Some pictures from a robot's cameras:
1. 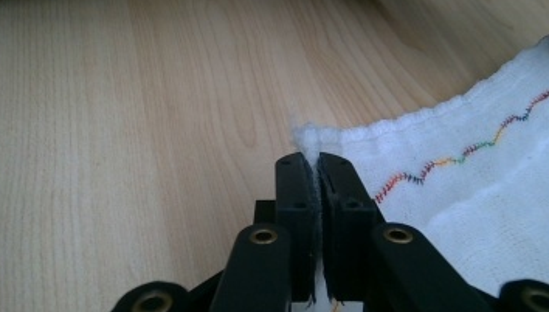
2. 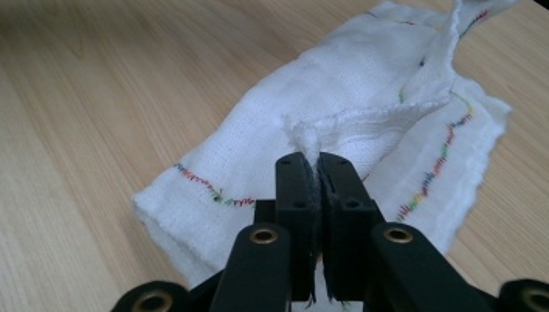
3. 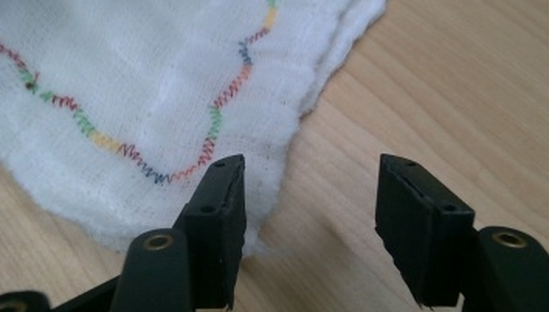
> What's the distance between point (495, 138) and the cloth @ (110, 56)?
roughly 0.167 m
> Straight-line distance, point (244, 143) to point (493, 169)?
roughly 0.109 m
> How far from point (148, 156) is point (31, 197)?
roughly 0.048 m
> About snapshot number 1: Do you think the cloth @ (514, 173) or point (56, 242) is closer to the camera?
point (56, 242)
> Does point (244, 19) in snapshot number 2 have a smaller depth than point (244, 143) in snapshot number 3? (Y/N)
N
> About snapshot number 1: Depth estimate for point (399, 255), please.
roughly 0.063 m
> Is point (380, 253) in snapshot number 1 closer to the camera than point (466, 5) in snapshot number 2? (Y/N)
Y
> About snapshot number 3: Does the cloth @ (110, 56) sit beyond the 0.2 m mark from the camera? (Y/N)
N
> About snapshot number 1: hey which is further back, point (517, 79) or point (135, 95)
point (517, 79)
